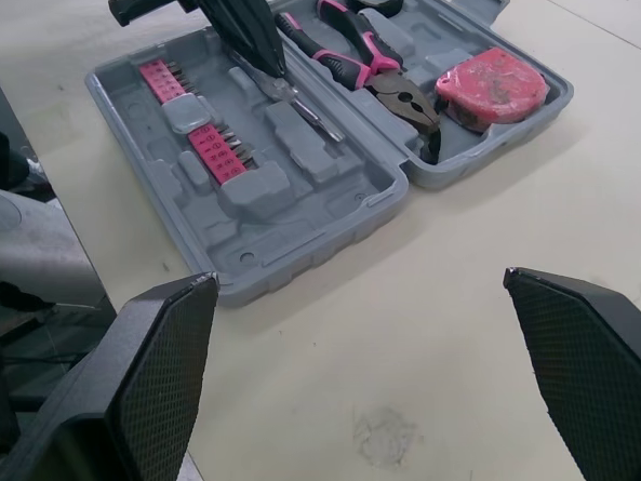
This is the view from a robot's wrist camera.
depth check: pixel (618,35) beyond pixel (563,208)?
Yes.
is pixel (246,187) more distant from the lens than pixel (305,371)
Yes.
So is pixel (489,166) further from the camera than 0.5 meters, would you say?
No.
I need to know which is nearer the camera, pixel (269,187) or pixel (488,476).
Pixel (488,476).
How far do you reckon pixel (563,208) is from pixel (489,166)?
0.047 meters.
